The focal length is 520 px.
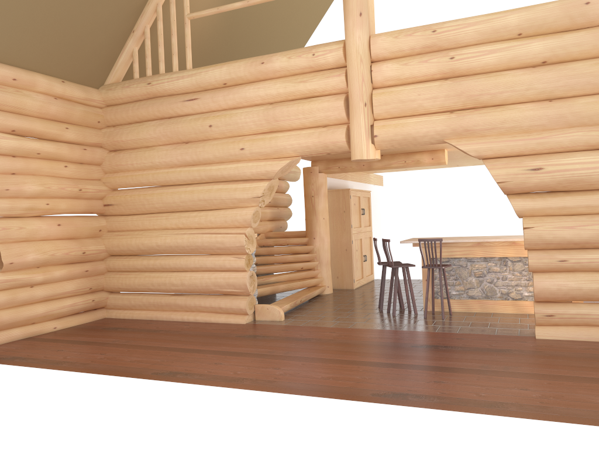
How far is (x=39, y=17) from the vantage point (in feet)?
26.8

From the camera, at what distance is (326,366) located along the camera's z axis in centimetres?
607

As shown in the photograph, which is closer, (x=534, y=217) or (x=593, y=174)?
(x=593, y=174)

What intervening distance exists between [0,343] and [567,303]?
8.31m

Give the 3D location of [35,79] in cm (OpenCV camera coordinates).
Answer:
(-438, -241, 862)

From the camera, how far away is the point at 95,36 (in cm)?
919

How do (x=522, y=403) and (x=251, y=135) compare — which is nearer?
(x=522, y=403)

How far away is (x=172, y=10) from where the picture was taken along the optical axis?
31.1 ft

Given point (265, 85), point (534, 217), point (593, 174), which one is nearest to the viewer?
point (593, 174)

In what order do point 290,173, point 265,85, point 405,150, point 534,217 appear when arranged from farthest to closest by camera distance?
point 290,173 → point 405,150 → point 265,85 → point 534,217

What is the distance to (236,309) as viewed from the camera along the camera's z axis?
349 inches

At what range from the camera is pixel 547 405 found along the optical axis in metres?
4.57

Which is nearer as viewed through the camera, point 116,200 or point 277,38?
point 116,200

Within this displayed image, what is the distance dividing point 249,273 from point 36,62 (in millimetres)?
4993

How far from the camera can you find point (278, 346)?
712cm

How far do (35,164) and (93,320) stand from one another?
9.94 ft

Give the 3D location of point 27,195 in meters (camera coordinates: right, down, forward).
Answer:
(-4.47, -0.48, 8.54)

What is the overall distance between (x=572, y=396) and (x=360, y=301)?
5.95 m

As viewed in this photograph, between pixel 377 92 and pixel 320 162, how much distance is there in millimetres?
4017

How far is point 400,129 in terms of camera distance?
767cm

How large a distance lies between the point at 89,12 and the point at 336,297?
23.5 feet

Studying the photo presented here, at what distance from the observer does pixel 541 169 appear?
22.6 ft

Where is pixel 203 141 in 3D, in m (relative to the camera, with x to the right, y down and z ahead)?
(-1.70, -1.48, 9.18)
